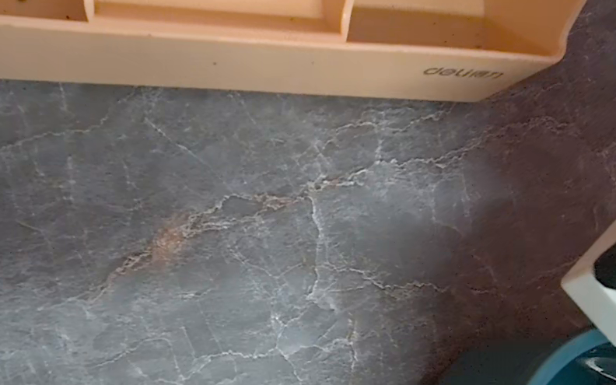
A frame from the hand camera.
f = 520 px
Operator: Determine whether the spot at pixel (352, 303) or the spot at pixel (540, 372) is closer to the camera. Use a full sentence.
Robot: Of the spot at pixel (352, 303) and the spot at pixel (540, 372), the lower depth value goes to the spot at pixel (540, 372).
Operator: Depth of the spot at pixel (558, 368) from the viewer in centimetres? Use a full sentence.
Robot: The camera sees the spot at pixel (558, 368) at a depth of 17.0 cm.
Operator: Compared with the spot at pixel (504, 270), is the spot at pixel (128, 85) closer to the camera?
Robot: yes
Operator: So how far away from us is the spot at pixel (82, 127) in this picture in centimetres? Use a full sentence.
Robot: Relative to the camera, the spot at pixel (82, 127) sits at a depth of 19.5 cm.
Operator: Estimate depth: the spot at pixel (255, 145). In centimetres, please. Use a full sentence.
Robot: Relative to the camera, the spot at pixel (255, 145) sits at a depth of 21.8 cm.
